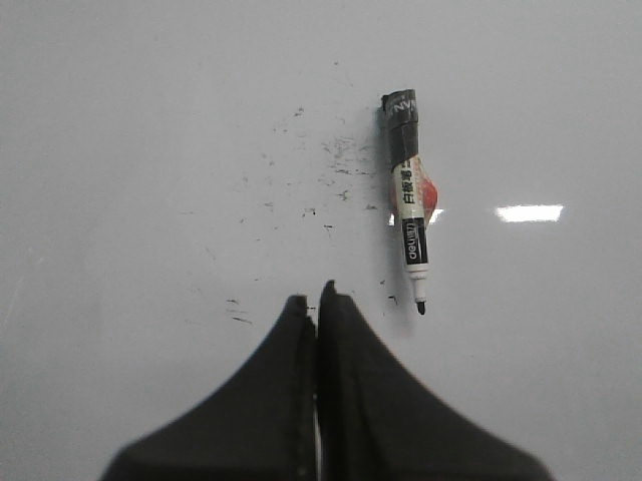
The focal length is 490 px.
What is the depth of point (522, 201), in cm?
31.9
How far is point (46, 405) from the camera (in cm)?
32.9
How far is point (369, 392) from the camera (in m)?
0.08
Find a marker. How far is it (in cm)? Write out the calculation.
Location: (399, 104)
Edge pixels: (400, 92), (427, 273)
Apparent span = √((427 - 400)² + (273 - 92)²) = 183 px
True span ≈ 11.2 cm
Distance = focal length × true span / apparent span = 490 × 11.2 / 183 = 30.0 cm
